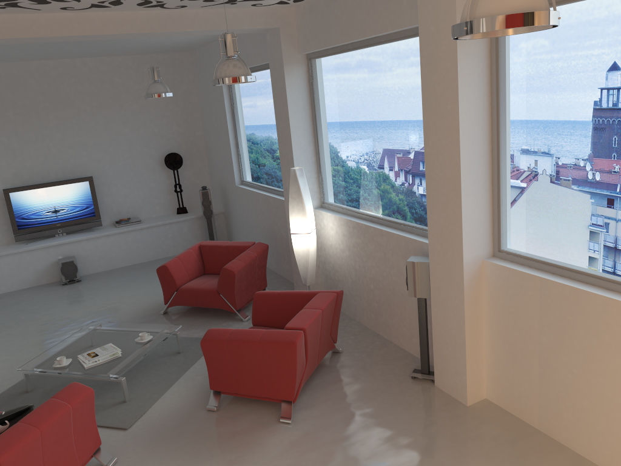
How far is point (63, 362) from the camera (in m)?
5.109
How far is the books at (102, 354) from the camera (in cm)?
523.1
